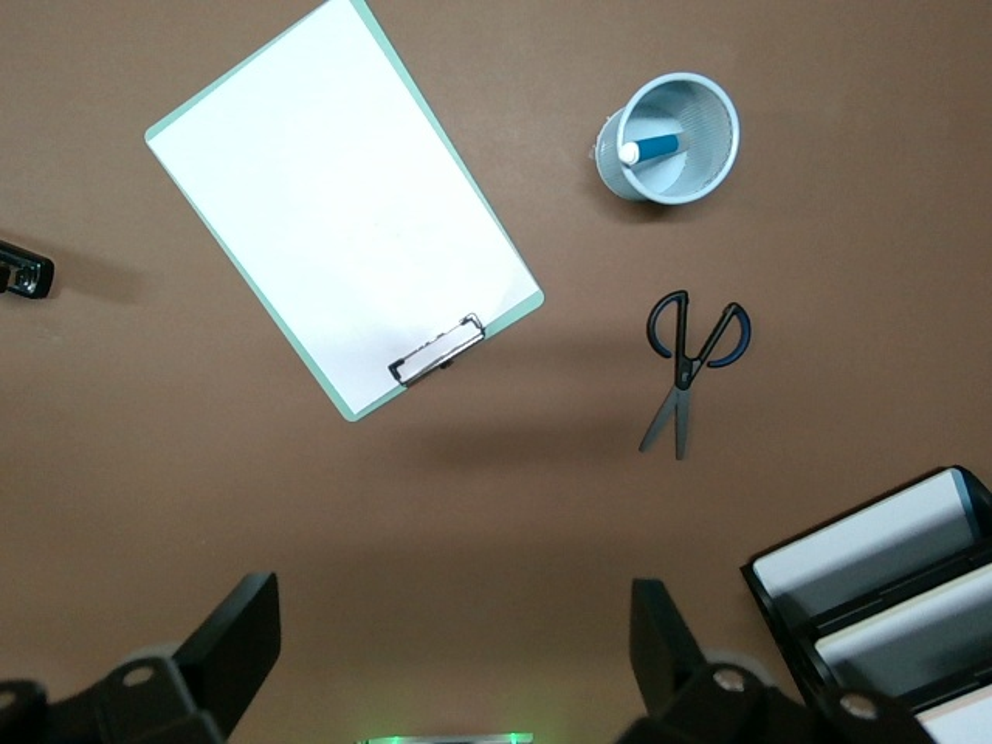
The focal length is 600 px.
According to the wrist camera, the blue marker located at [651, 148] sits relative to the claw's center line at 20.0 cm up.
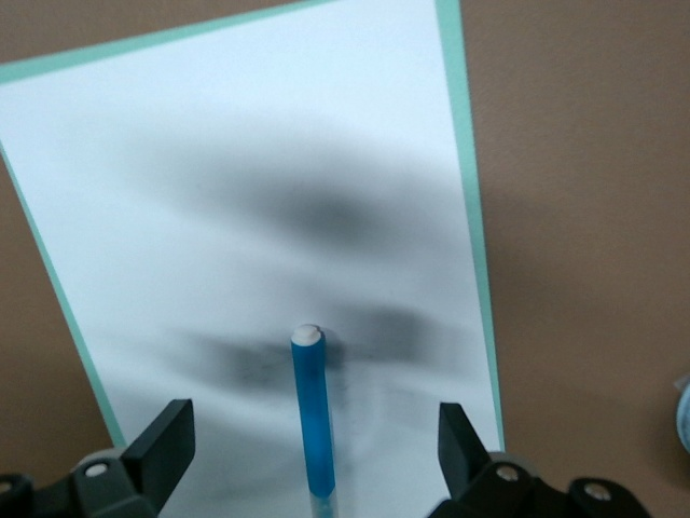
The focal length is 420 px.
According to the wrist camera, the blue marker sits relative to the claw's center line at 3.0 cm down.
